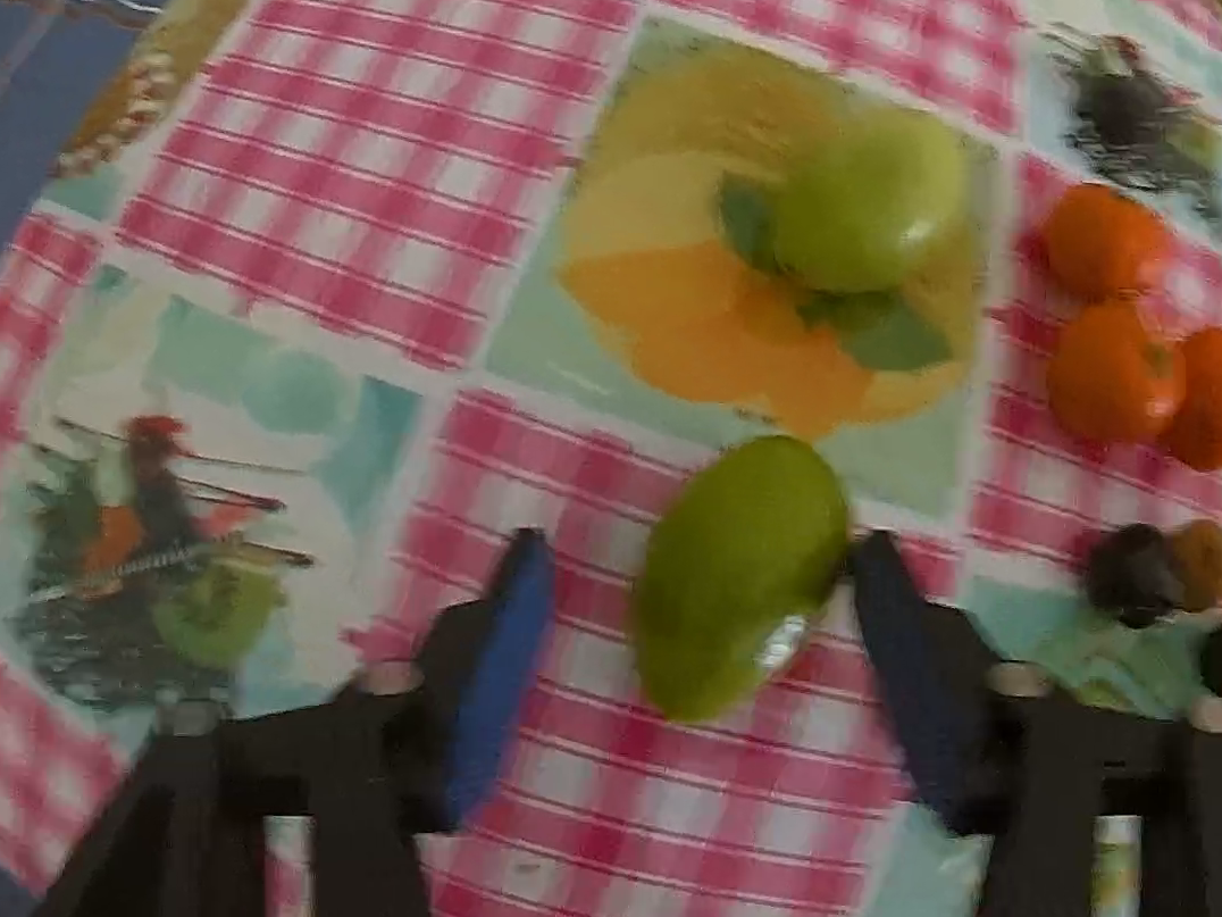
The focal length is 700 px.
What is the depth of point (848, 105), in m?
0.18
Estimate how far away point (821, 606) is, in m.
0.12
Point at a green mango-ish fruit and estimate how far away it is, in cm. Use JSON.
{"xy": [738, 578], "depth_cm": 10.7}
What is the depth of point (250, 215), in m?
0.15
